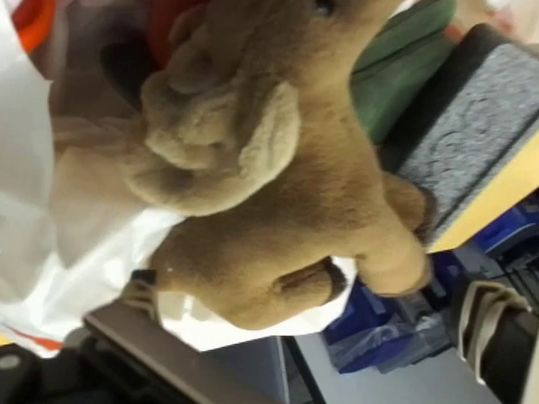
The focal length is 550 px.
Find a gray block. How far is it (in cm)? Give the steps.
Position in the image: (477, 120)
Edge pixels: (423, 88), (505, 164)
Size in the image = sqrt((505 - 423)**2 + (164 - 88)**2) = 112 px
Physical size ~ 5.4 cm
Distance from the camera = focal length * physical size / size in the image = 550 * 5.4 / 112 = 26.5 cm
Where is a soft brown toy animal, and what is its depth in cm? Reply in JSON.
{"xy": [320, 202], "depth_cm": 19.8}
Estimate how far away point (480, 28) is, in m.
0.246
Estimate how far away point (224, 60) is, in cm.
16.6
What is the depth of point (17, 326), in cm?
18.0
